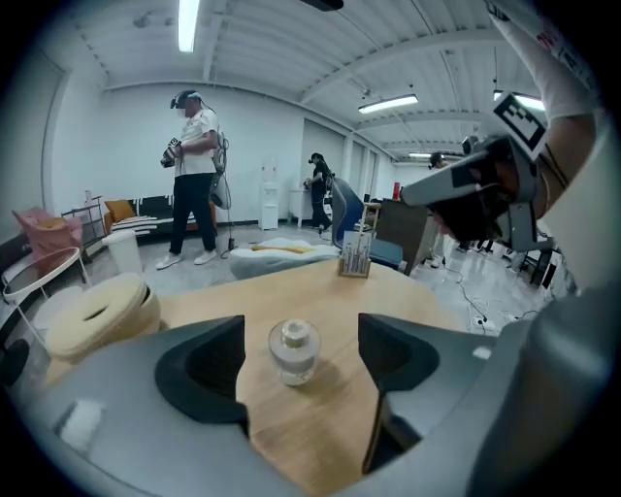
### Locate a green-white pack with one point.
This image doesn't seem to have a green-white pack in it.

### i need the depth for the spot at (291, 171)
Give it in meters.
3.17 m

